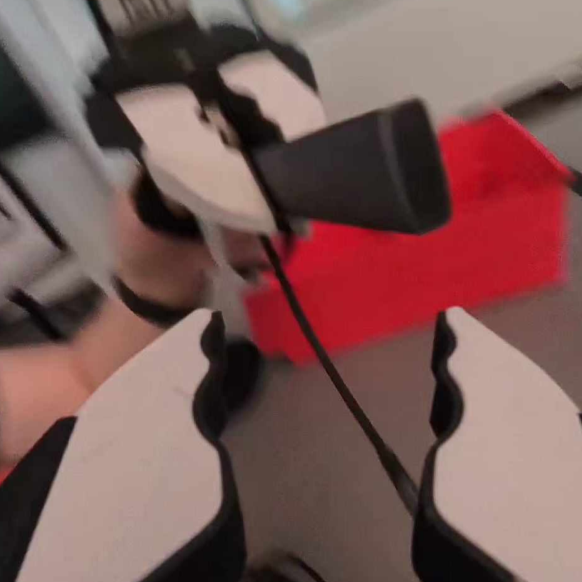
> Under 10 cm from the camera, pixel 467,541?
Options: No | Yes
Yes
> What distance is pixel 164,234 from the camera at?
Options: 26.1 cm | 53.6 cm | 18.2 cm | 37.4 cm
26.1 cm
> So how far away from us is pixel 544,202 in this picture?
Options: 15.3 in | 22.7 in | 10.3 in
15.3 in
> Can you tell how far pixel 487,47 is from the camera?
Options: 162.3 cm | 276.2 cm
276.2 cm
